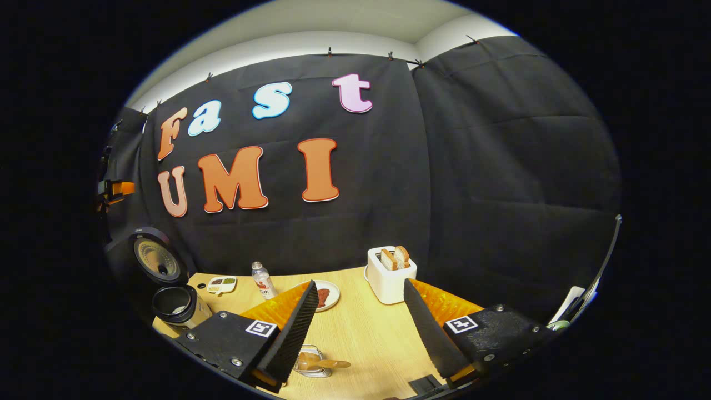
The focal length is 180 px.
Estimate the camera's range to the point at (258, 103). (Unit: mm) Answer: roughly 601 millimetres
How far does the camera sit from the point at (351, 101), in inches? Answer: roughly 27.8 inches
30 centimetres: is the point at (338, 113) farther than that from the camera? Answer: yes
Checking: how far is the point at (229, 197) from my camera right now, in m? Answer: roughly 0.647 metres
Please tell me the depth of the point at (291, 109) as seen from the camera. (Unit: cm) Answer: roughly 64.8 centimetres
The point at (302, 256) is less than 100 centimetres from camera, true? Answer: yes
